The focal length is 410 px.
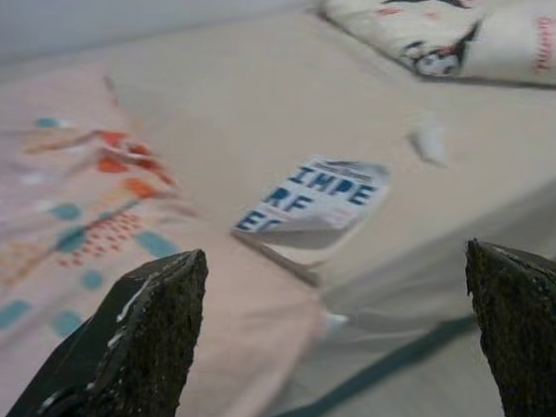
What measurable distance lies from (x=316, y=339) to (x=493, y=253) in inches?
11.52

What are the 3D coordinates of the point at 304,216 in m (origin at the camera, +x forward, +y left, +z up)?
(0.535, -0.034, -0.010)

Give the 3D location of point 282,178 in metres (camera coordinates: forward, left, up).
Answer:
(0.606, -0.006, 0.043)

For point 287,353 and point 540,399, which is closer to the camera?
point 540,399

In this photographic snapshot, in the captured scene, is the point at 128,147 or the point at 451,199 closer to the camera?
the point at 128,147

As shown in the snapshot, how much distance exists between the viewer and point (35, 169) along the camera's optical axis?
0.39 metres

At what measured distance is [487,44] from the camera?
2.434 ft

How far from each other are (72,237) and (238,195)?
0.912ft

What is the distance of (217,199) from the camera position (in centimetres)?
58.0

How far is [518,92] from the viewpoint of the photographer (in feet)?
2.49

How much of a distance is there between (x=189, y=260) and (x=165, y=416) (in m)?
0.03

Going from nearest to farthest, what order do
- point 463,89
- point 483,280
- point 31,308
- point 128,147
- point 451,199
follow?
point 483,280
point 31,308
point 128,147
point 451,199
point 463,89

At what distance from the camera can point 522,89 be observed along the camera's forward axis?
30.02 inches

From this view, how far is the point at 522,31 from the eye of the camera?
0.74 meters

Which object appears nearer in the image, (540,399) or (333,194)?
(540,399)

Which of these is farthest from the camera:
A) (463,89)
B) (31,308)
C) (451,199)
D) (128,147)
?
(463,89)

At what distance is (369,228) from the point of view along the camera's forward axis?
0.54m

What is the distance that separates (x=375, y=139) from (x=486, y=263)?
1.978 ft

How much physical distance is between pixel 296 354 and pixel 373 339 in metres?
0.27

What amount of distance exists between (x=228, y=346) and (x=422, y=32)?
2.574 ft

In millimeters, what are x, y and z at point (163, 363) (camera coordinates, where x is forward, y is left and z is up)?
(78, 22, -30)

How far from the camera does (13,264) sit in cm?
31.2

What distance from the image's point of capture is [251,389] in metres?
0.32
